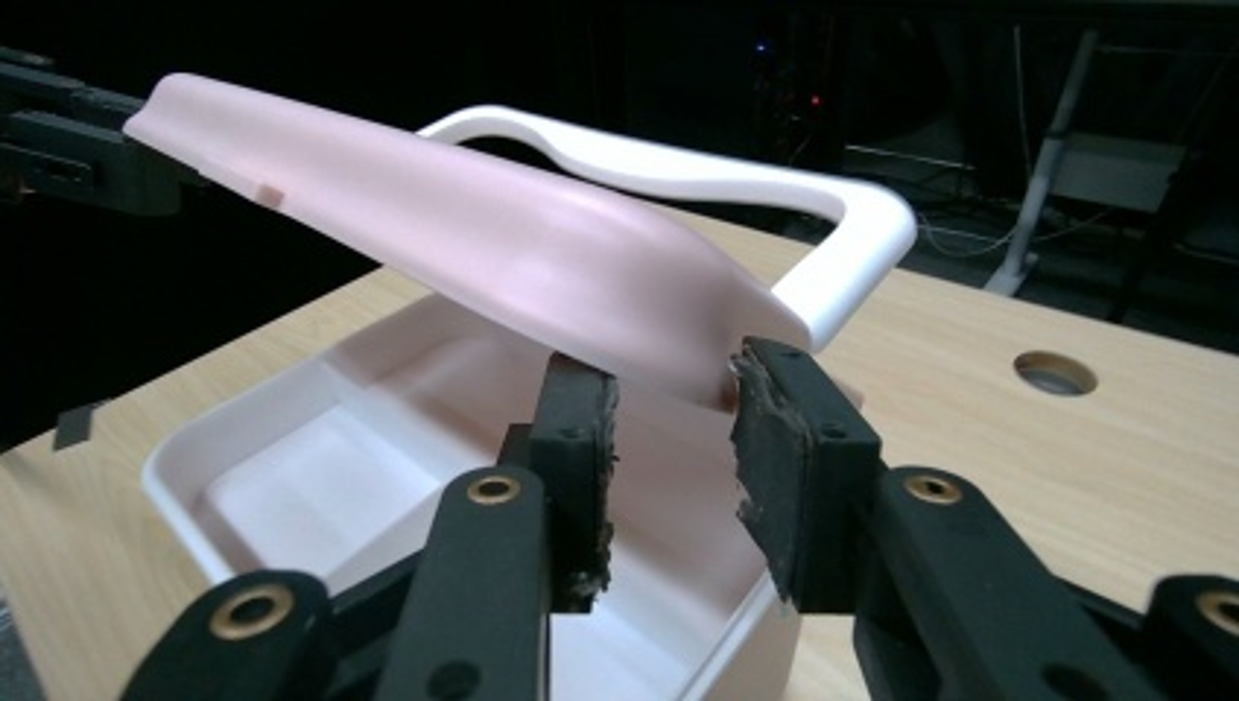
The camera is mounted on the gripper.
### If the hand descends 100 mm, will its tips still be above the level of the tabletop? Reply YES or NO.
YES

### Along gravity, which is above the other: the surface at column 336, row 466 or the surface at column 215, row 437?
the surface at column 215, row 437

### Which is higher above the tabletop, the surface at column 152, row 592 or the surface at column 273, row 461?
the surface at column 273, row 461

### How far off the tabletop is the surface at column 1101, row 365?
about 0 mm

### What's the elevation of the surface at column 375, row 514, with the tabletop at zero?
about 94 mm

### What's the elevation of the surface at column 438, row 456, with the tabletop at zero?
about 97 mm

